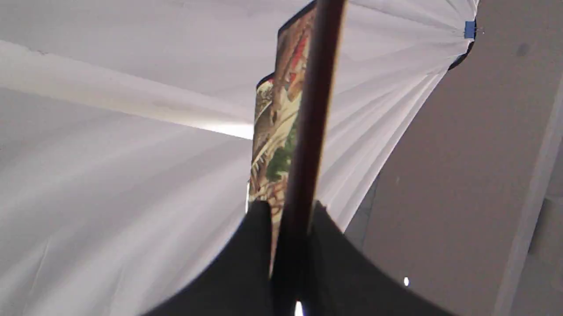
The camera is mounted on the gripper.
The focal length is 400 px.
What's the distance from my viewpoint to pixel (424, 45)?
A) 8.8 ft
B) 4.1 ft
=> B
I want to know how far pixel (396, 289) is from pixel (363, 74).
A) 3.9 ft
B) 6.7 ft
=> A
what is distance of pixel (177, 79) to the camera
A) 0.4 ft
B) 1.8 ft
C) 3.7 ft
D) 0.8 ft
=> C
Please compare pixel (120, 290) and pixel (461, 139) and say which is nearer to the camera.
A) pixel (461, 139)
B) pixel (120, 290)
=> B
